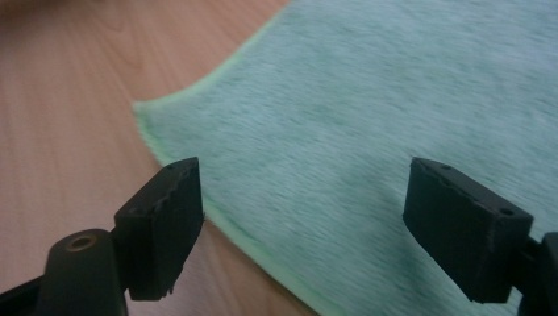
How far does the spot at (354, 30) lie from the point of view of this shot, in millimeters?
roughly 160 millimeters
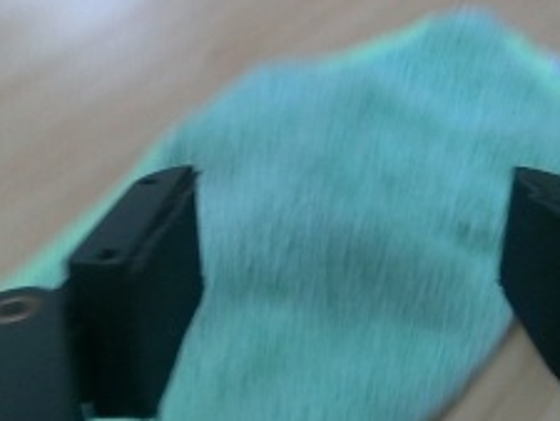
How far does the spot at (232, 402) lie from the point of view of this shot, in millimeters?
roughly 171 millimeters
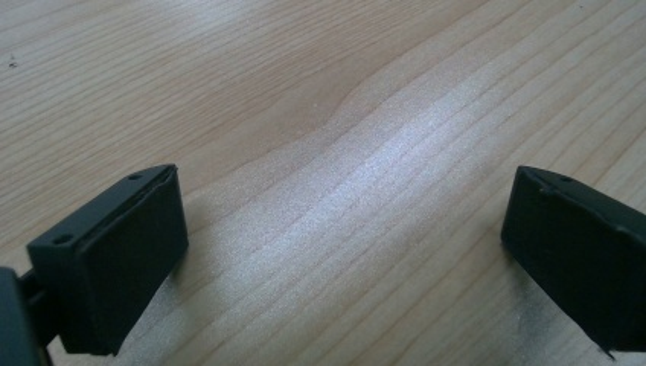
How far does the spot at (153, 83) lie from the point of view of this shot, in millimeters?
roughly 118 millimeters
